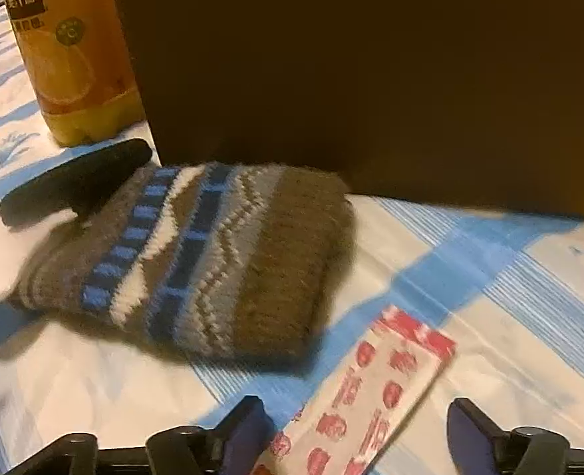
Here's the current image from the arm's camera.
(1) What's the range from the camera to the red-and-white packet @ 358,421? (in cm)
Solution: 15.4 cm
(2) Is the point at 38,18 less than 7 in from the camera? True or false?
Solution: false
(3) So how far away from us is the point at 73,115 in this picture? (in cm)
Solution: 30.3 cm
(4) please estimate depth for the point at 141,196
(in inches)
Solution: 8.6 in
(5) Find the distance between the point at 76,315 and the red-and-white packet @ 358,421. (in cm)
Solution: 12.9 cm
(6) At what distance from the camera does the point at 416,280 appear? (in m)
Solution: 0.194 m
